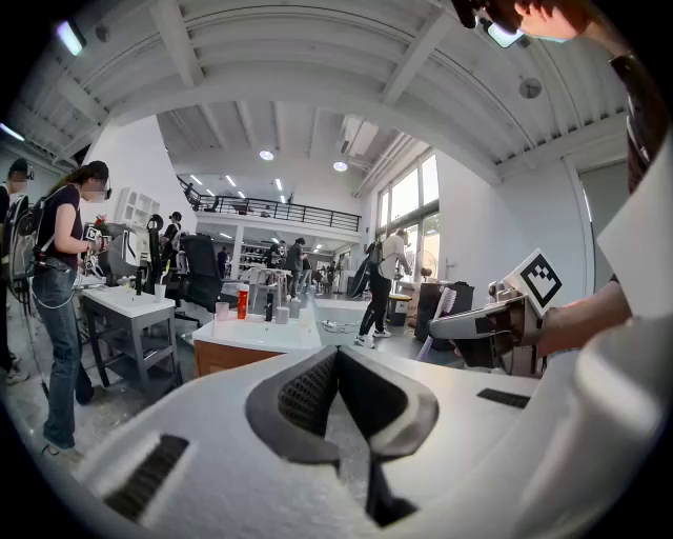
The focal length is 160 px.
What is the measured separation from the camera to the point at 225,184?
5606 mm

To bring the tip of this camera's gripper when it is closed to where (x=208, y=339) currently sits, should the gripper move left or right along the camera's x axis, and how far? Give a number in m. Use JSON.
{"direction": "left", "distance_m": 0.589}

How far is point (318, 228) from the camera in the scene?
6.687m

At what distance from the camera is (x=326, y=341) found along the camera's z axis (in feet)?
6.101

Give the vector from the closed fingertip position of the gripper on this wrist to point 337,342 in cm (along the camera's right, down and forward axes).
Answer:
(-0.3, 87.5, 174.5)

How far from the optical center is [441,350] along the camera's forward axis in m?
1.674

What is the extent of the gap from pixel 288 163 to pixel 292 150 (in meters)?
0.633

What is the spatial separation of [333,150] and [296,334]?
683.1cm

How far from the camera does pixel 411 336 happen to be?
2.277 meters

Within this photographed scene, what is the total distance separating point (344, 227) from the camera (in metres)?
7.000

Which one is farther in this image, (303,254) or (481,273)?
(303,254)

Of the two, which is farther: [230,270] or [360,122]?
[230,270]

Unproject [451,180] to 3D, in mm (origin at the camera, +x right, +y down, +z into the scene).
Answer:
(2227, -1694, 2448)

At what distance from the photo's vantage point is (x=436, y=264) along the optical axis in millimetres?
2994

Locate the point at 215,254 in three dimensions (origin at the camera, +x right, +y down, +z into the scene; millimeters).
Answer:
(-957, -107, 1069)

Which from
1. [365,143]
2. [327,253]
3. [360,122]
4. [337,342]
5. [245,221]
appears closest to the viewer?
[337,342]

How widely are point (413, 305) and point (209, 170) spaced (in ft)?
28.071

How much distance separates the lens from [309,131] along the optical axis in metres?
4.739

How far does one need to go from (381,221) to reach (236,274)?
621.8cm

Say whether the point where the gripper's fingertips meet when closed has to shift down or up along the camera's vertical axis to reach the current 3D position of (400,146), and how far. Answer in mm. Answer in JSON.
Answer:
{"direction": "up", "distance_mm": 3548}

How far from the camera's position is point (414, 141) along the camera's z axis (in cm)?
338.1

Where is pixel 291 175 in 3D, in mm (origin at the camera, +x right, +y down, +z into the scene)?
(-1910, -3951, 6075)

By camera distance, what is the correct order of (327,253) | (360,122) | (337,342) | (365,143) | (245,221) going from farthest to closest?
(327,253)
(245,221)
(365,143)
(360,122)
(337,342)

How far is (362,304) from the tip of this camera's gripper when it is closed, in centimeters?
437.0

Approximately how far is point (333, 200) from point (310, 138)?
107.82 inches

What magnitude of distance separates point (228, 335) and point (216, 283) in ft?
2.274

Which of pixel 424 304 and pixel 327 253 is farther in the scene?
pixel 327 253
